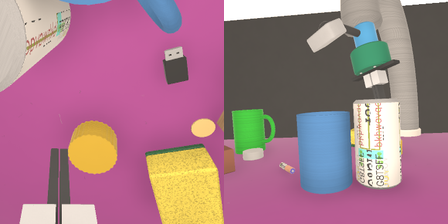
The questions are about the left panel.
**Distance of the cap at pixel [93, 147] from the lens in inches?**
9.1 inches

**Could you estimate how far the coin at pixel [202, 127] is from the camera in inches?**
9.8 inches

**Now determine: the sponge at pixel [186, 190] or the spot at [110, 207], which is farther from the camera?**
The spot at [110, 207]

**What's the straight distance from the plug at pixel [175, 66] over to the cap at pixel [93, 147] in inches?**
4.4 inches

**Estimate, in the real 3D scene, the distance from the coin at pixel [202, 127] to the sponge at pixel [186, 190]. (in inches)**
2.6 inches

